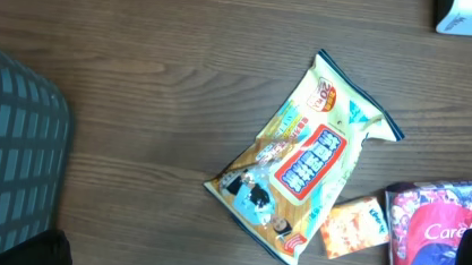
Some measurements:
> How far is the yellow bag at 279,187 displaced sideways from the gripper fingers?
right: 2.5 centimetres
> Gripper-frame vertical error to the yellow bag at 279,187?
down: 17.5 centimetres
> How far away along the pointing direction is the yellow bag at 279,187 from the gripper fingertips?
26.3 centimetres
